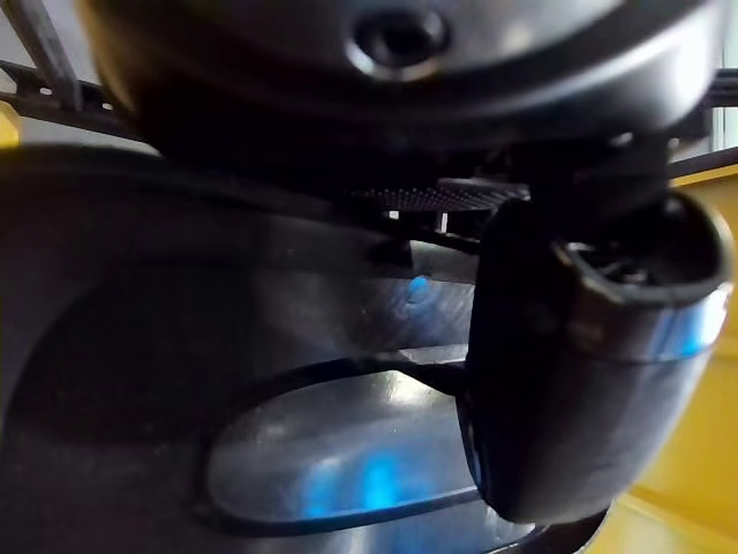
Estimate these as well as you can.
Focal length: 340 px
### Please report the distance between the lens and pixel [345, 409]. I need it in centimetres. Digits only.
10.7

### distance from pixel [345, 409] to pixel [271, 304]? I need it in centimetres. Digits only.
5.0

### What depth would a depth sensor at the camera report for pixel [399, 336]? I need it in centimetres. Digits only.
9.2

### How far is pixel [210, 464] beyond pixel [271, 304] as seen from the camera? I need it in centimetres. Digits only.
3.0

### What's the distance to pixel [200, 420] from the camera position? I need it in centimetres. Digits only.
7.9

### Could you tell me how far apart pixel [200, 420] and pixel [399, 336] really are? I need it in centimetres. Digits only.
5.1

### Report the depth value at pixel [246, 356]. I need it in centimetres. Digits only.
7.3

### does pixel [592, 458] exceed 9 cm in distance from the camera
no

